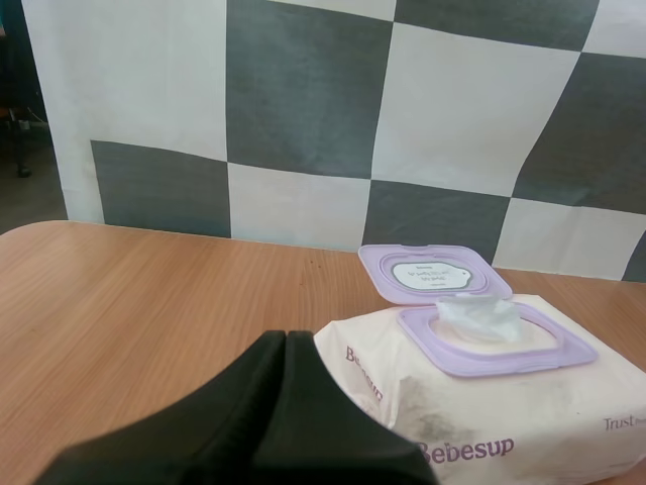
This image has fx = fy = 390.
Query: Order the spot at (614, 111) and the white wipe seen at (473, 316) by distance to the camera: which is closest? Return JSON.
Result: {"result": "white wipe seen at (473, 316)"}
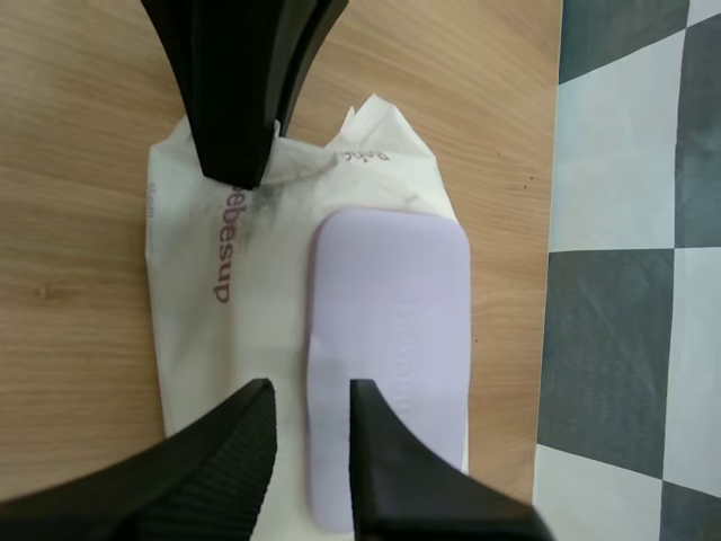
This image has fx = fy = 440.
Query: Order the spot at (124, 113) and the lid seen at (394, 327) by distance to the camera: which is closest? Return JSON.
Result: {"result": "lid seen at (394, 327)"}
